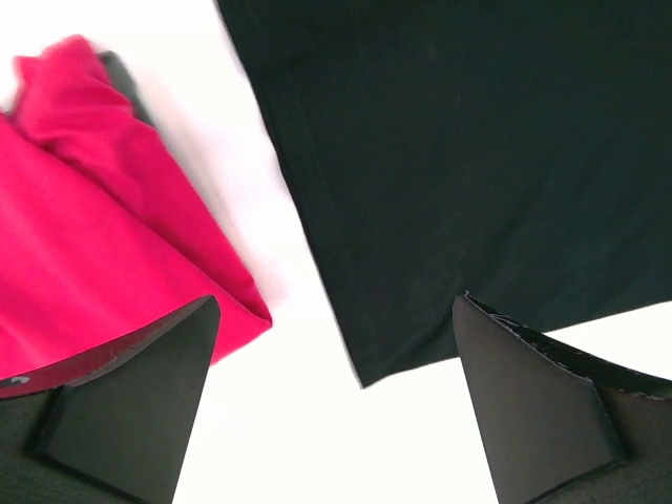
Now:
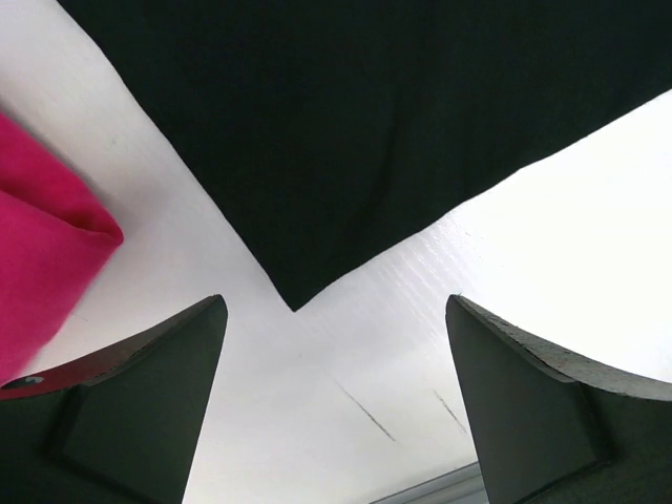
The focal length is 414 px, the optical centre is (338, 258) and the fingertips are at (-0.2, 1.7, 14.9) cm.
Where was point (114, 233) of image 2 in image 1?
[269, 321]
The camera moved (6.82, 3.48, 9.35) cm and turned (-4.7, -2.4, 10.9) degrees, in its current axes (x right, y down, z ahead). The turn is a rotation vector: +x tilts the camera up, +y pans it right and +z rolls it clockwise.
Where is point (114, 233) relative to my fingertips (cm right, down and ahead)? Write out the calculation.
In image 1: (269, 321)
Lens distortion: small
Corrected for the turn = (269, 321) rotated by (4.7, 2.4, -10.9) degrees = (297, 297)
Disparity in x = 297 - 114 = 183 px
Pixels from centre = 297 - 338 = -41 px
Depth = (focal length · move right - pixels from centre · move ahead) / disparity = (414 · 6.82 - (-41) · 9.35) / 183 = (2823.48 - (-383.35)) / 183 = 3206.83 / 183 = 17.5 cm
Right of the camera = (x - centre x) · depth / focal length = (114 - 338) · 17.5 / 414 = -9.5 cm
Down from the camera = (y - centre y) · depth / focal length = (233 - 258) · 17.5 / 414 = -1.1 cm
Offset = (right, down, depth) - fingertips = (-9.5, -1.1, 17.5) - (-0.2, 1.7, 14.9) = (-9.3, -2.8, 2.6) cm
Is that point where the fingertips would close? no
